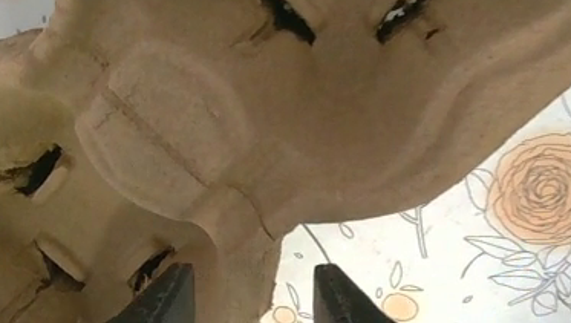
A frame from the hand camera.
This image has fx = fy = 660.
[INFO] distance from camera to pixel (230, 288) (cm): 15.4
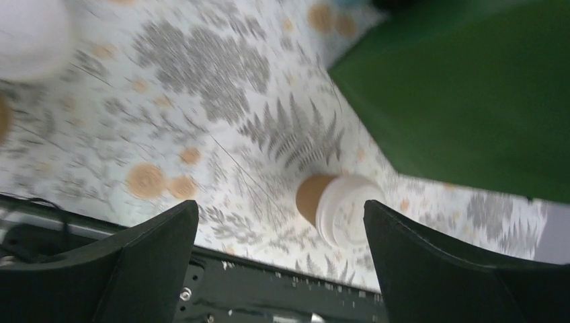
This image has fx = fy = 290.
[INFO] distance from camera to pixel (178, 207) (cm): 12.8
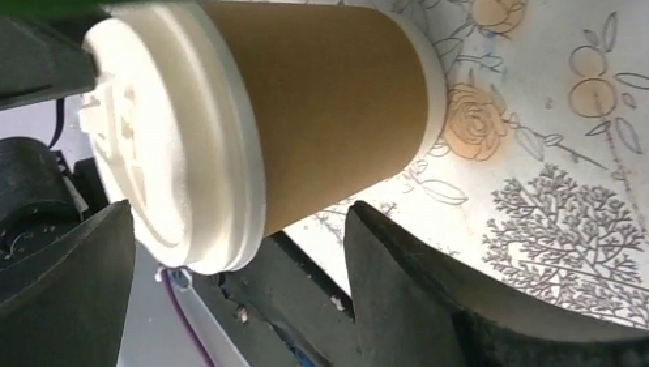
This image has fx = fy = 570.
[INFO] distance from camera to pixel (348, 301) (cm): 29.0
